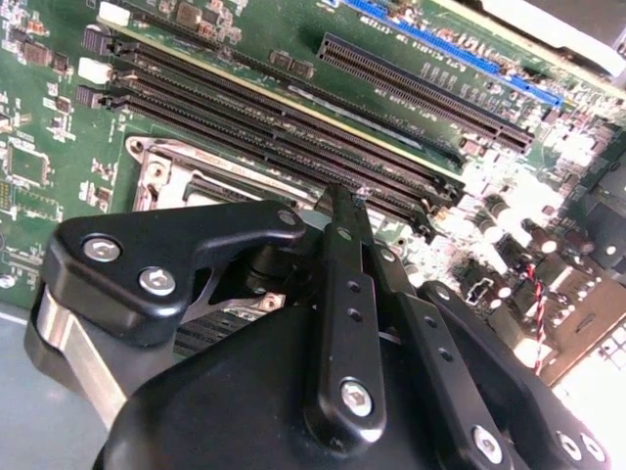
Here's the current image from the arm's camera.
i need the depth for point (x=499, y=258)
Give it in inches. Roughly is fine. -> 7 inches.
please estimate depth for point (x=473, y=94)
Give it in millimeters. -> 151 millimeters.
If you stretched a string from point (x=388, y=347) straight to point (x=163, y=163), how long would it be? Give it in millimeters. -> 124 millimeters.
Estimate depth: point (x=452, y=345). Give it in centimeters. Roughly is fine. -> 9 centimeters.
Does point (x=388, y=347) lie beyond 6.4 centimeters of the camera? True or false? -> True.
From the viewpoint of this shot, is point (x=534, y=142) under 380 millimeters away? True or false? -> True.
